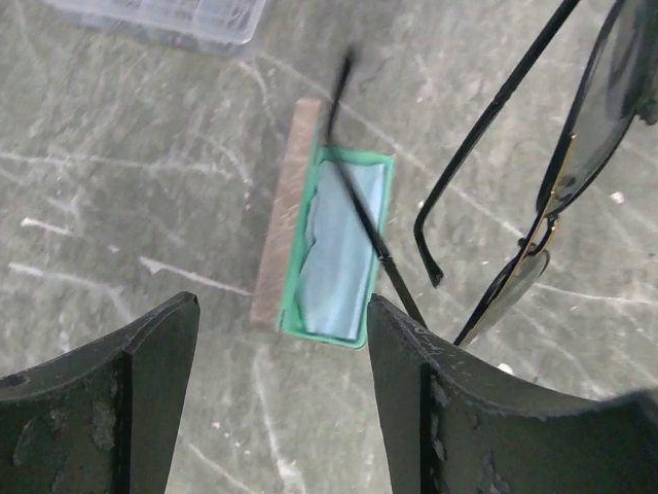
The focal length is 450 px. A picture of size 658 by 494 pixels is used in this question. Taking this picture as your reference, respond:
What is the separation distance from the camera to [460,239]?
1.205 feet

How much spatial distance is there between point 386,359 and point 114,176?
1.119ft

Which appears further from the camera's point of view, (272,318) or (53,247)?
(53,247)

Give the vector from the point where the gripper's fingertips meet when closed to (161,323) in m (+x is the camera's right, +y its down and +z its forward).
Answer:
(-0.025, 0.001, -0.040)

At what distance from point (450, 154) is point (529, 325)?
15.2 centimetres

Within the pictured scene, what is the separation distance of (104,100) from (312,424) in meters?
0.337

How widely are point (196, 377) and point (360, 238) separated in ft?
0.546

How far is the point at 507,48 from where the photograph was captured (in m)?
0.415

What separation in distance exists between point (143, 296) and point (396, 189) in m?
0.226

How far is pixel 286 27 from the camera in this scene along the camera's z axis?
1.372 feet

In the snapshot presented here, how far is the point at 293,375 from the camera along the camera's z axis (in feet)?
1.105

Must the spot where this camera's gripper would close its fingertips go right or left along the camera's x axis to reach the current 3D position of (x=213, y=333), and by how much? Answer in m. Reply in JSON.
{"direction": "left", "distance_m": 0.075}

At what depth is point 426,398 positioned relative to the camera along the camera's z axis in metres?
0.083

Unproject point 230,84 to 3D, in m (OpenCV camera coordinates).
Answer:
(-0.090, -0.148, 0.401)

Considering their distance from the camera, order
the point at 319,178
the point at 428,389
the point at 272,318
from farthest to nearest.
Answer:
1. the point at 319,178
2. the point at 272,318
3. the point at 428,389

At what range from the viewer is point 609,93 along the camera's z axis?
0.437 feet

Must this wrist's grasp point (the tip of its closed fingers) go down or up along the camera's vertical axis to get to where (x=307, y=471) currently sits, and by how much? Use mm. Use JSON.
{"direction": "down", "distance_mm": 145}

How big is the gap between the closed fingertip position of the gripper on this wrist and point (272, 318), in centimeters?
12.1

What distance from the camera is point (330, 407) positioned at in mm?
332

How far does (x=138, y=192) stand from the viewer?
37.3 cm

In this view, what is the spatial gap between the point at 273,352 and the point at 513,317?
0.187 meters

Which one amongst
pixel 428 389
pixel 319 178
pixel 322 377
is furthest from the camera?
pixel 319 178

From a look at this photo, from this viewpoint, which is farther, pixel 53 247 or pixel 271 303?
pixel 53 247

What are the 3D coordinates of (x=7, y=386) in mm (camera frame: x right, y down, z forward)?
(-53, 23, 70)

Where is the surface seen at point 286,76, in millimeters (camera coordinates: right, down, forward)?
(-39, -155, 404)

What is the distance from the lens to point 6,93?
395 millimetres
